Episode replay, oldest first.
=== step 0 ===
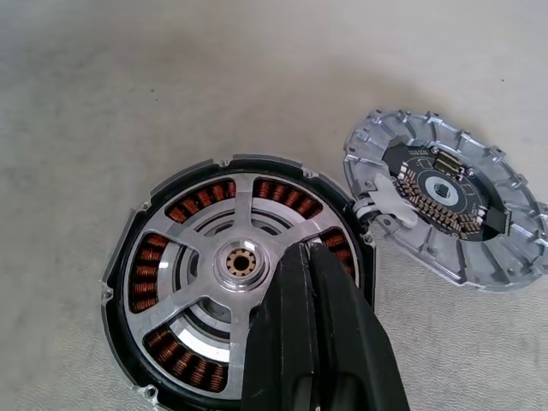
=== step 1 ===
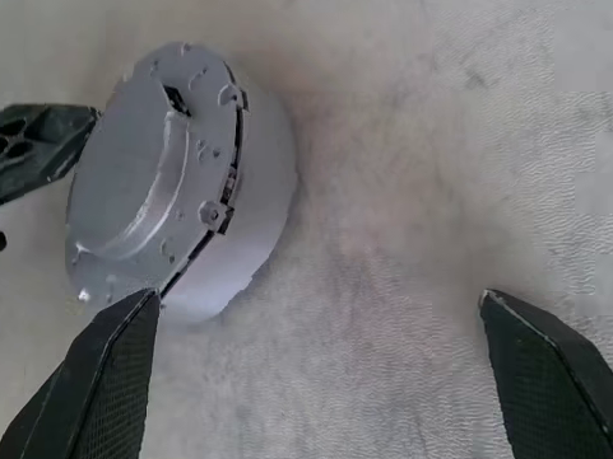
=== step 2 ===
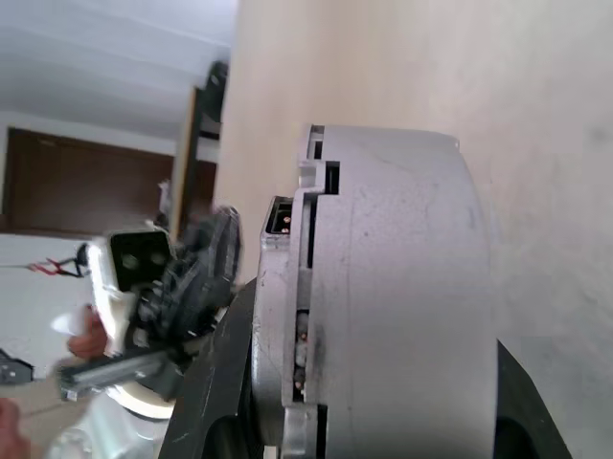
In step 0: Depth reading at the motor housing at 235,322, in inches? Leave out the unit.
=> 3.7
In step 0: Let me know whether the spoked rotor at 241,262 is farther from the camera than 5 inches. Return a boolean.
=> False
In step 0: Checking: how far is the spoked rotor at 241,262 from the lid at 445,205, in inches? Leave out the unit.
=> 3.6
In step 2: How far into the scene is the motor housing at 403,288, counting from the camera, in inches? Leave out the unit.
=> 2.3
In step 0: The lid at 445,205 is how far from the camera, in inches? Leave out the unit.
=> 5.5
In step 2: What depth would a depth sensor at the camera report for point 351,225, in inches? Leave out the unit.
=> 2.5
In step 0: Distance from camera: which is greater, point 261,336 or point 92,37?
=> point 92,37
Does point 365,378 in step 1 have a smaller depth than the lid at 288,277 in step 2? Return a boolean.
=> False
